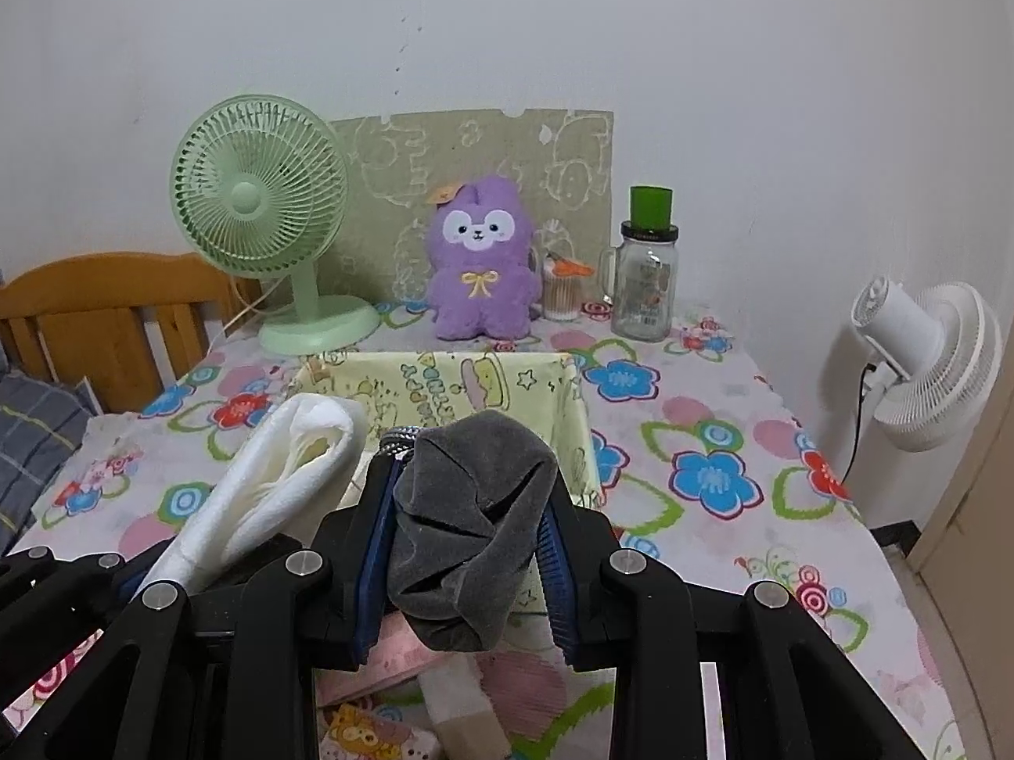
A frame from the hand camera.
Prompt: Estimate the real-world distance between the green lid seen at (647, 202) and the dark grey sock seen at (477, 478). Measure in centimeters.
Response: ~50.7cm

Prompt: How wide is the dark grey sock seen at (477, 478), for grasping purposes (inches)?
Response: ~1.2in

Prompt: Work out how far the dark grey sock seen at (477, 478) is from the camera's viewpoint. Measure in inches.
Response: ~3.7in

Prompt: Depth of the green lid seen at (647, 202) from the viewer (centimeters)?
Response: ~51.2cm

